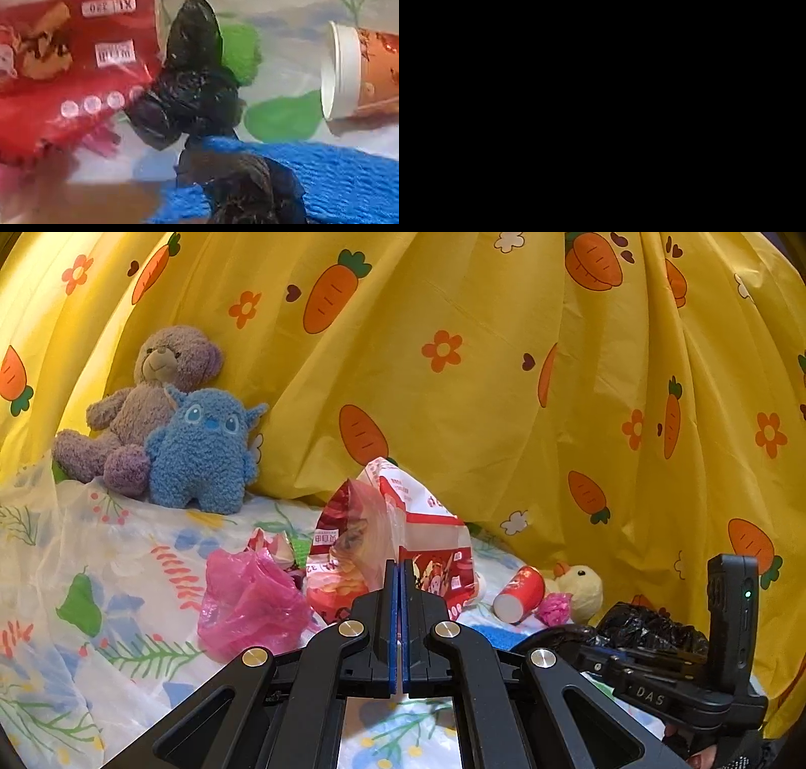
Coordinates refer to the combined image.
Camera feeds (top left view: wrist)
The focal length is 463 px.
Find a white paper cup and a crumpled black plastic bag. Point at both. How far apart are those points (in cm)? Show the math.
White paper cup: at (382, 73), depth ~ 30.0 cm
Crumpled black plastic bag: at (251, 200), depth ~ 12.5 cm
Difference across the image ~ 10.2 cm
Depth difference = 30.0 - 12.5 = 17.5 cm
Total distance = sqrt(difference across the image**2 + depth difference**2) = sqrt(10.2**2 + 17.5**2) = 20.3 cm
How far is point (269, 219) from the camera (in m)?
0.12
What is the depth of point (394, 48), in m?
0.30
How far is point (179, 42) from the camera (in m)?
0.34
